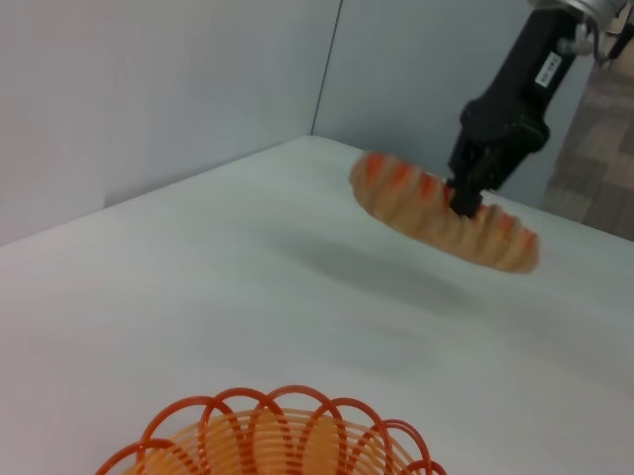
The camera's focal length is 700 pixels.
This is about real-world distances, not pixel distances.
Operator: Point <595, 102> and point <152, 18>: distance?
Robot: Straight line: 473.4 cm.
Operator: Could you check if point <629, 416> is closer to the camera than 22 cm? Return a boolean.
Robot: False
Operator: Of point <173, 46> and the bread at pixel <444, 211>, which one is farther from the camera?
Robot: Farther: point <173, 46>
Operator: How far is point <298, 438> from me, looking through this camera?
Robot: That's 32.8 cm.
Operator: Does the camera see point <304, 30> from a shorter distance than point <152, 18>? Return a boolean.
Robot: False
